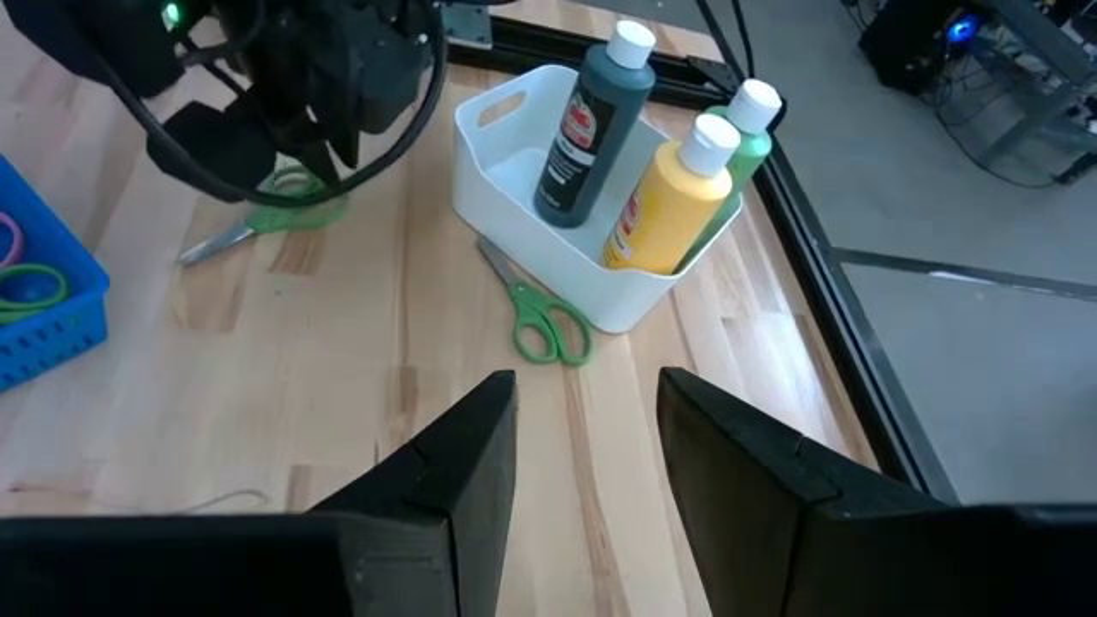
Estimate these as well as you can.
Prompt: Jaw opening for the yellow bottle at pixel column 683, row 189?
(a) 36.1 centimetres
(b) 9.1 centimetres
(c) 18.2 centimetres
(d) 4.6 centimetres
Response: (d) 4.6 centimetres

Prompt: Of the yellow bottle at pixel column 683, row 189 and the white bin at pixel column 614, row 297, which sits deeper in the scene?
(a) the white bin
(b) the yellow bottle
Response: (a) the white bin

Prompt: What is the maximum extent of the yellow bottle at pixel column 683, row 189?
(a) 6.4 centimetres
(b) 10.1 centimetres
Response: (b) 10.1 centimetres

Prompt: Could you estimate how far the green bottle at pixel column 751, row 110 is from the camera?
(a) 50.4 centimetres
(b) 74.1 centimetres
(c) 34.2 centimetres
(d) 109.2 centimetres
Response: (c) 34.2 centimetres

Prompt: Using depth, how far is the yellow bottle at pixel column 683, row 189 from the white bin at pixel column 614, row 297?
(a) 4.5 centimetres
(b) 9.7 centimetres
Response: (b) 9.7 centimetres

